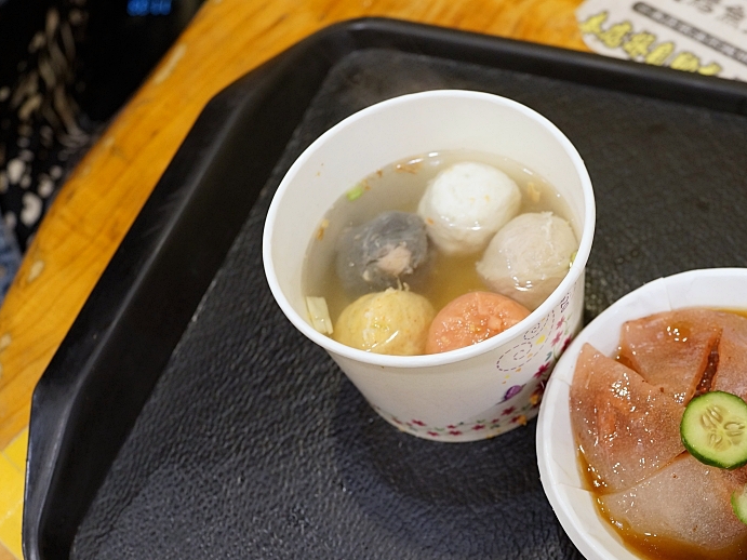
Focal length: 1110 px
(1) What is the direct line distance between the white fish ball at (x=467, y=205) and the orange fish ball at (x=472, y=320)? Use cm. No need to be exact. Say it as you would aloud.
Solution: Five centimetres
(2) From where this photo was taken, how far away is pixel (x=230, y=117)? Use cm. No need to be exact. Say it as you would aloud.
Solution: Forty-seven centimetres
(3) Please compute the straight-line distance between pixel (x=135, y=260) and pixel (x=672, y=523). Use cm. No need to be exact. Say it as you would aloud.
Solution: Twenty-three centimetres
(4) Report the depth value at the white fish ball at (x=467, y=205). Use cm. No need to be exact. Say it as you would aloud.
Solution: Forty-one centimetres
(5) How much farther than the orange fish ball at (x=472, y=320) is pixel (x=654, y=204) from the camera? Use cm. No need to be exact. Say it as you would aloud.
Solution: Nine centimetres
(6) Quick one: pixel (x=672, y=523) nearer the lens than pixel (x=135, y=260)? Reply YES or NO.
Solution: YES
